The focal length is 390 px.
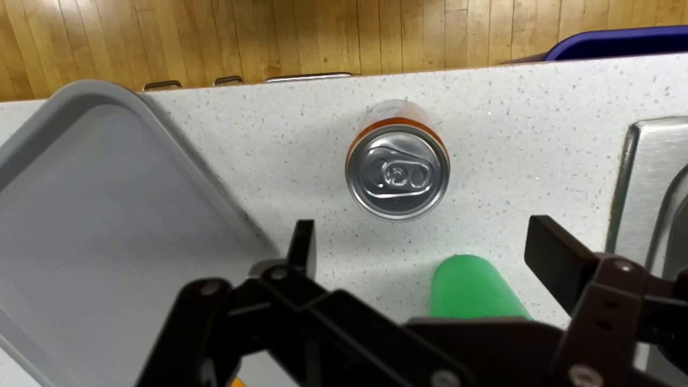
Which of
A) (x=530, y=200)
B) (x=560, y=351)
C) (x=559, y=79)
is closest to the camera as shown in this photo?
(x=560, y=351)

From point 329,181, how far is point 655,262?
0.267 m

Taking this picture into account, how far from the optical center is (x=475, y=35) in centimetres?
105.7

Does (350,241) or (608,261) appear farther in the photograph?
(350,241)

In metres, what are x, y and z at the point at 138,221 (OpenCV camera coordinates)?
(-0.186, 0.029, 0.349)

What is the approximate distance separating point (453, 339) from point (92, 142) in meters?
0.348

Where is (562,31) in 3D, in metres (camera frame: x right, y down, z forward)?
(0.566, -0.414, 1.033)

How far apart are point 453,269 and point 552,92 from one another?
0.150 metres

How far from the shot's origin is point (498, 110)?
0.947 feet

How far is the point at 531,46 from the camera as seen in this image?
1053 millimetres

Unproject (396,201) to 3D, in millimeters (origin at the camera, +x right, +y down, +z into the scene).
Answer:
(26, 7, 211)

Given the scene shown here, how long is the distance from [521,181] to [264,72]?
3.235 ft

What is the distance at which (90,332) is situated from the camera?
0.396 meters

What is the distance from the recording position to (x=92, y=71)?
1206mm

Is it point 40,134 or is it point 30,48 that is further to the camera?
point 30,48

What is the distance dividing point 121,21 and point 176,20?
16.9cm

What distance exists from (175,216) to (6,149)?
0.471 feet

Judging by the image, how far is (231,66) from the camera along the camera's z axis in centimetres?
115.6

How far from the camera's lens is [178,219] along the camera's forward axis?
13.56 inches

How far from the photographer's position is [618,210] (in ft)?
0.987

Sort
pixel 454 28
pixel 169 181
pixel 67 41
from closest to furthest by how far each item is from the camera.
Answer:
pixel 169 181, pixel 454 28, pixel 67 41

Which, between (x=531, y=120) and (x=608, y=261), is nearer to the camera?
(x=608, y=261)

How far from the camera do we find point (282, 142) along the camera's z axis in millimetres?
315
